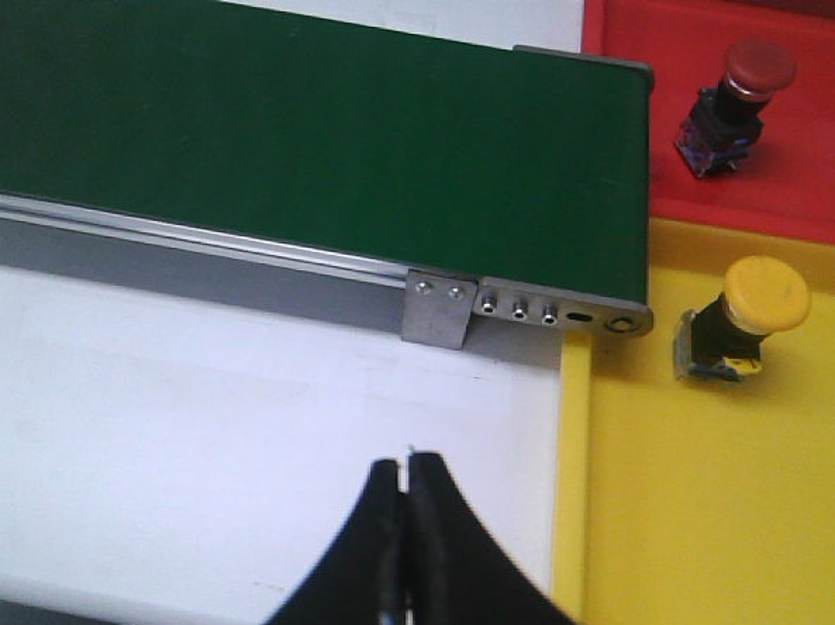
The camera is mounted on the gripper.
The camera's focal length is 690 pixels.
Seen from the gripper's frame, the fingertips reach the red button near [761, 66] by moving nineteen centimetres to the right, seven centimetres up and thirty centimetres forward.
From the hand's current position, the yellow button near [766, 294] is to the right.
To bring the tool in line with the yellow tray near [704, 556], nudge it right.
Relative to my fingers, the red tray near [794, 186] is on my right.
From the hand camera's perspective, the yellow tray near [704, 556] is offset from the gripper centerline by fifteen centimetres down.
